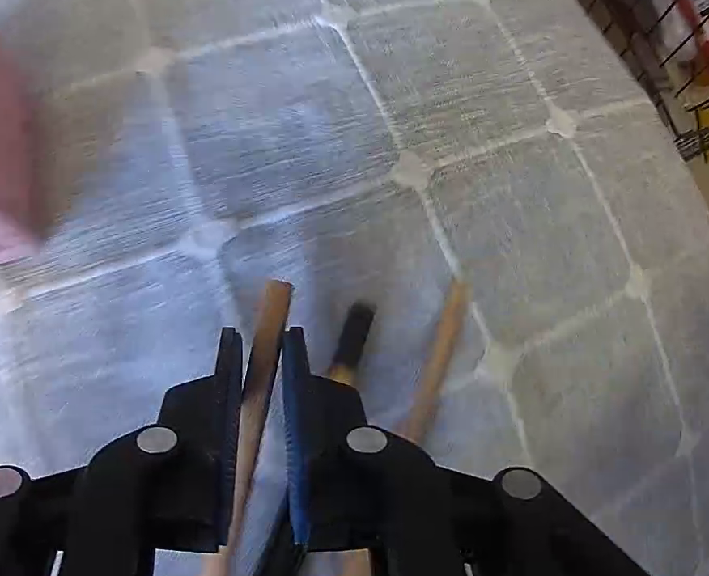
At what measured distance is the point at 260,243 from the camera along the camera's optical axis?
156 mm

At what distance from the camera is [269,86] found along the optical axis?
0.552 ft

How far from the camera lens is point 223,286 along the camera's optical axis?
0.495 ft

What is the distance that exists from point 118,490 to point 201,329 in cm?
8.6

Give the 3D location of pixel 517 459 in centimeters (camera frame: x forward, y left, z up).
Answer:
(15.8, -5.7, -5.9)

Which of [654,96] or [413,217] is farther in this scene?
[654,96]

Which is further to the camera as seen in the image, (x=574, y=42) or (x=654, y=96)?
(x=654, y=96)

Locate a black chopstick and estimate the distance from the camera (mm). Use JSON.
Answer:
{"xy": [351, 337], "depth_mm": 156}

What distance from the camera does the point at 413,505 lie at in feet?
0.230

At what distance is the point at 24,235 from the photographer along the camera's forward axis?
130mm

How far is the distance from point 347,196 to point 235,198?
0.037 metres

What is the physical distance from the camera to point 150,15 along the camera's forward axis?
0.540ft

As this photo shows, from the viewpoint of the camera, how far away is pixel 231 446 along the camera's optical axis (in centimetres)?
8.6

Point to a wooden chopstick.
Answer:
[272, 321]

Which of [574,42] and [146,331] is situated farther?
[574,42]

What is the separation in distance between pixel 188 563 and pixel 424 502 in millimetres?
99

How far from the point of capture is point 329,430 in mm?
89

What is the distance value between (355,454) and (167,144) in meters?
0.125

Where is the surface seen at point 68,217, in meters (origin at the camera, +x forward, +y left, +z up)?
(0.144, 0.094, 0.022)
